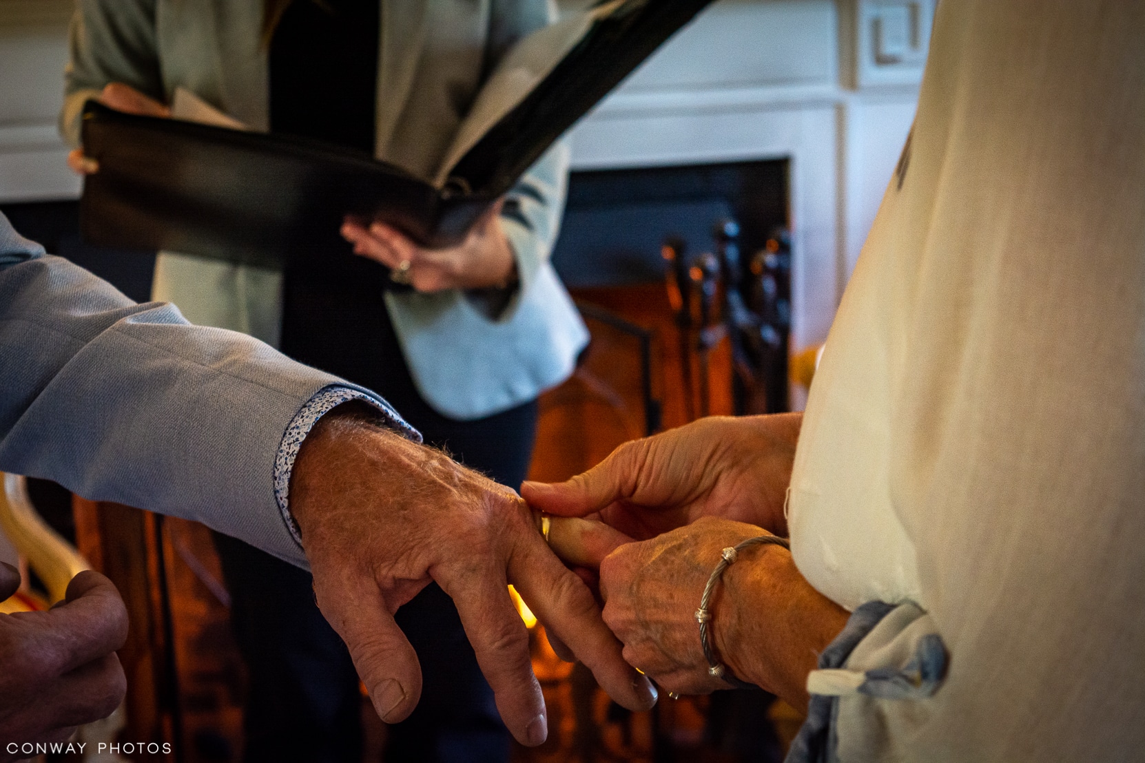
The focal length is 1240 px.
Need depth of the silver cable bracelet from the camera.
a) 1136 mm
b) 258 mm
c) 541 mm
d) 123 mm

c

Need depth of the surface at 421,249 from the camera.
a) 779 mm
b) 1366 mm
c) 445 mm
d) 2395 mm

a

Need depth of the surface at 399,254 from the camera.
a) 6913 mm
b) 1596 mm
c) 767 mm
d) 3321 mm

c

